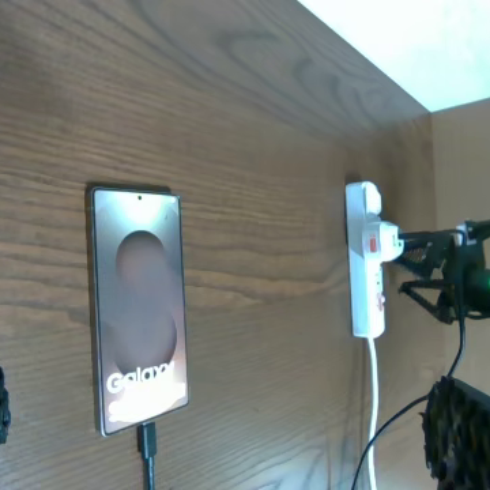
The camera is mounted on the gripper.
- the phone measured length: 0.16m
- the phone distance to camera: 0.31m
